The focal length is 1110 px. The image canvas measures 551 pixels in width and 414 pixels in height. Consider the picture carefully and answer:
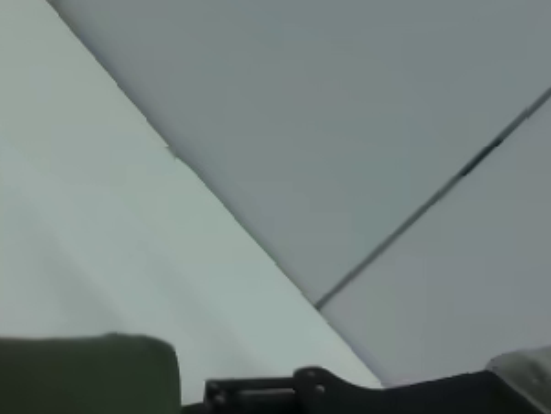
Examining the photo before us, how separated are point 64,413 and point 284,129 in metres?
0.61

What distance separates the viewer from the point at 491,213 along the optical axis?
872 mm

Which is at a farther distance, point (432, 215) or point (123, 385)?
point (432, 215)

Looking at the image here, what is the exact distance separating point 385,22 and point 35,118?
0.31 m

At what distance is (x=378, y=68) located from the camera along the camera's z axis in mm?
900

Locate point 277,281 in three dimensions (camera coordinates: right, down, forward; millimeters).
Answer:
(1, 59, 886)

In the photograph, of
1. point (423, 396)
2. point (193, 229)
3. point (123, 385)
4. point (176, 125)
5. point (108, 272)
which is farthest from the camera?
point (176, 125)

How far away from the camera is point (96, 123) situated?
2.704ft

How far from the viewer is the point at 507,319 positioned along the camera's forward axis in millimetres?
867

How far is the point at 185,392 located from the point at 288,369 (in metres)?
0.17

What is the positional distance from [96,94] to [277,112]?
0.496 feet

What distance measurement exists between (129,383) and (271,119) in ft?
1.91

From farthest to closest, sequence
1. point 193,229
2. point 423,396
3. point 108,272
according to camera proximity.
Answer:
point 193,229, point 108,272, point 423,396

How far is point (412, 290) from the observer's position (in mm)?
889

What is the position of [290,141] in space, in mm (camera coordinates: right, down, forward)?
(12, -54, 922)

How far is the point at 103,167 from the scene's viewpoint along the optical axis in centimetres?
75.9

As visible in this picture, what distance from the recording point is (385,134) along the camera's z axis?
897 mm

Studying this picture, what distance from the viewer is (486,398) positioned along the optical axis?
1.533 ft

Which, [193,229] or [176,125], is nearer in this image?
[193,229]

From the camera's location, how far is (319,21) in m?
0.92

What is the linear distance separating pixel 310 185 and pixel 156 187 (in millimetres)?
149

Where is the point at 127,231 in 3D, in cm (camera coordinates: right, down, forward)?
(-9.3, 1.6, 69.6)
